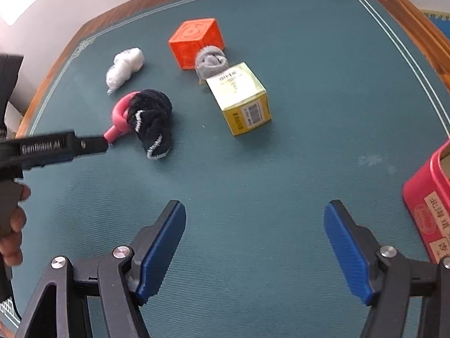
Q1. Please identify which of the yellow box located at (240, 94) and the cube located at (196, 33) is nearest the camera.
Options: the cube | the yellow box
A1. the yellow box

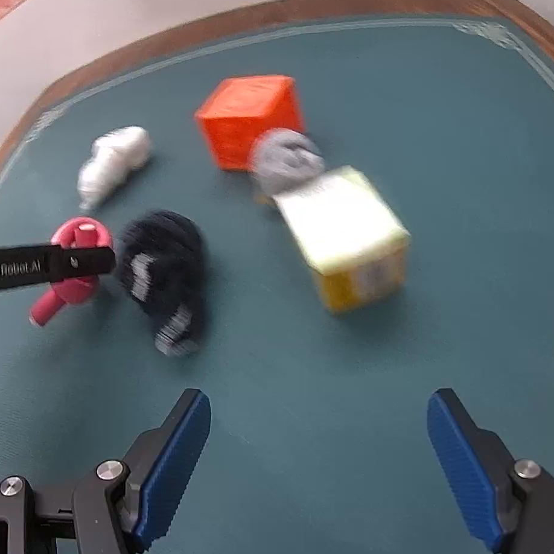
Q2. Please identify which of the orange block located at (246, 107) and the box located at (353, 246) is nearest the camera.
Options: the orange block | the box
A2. the box

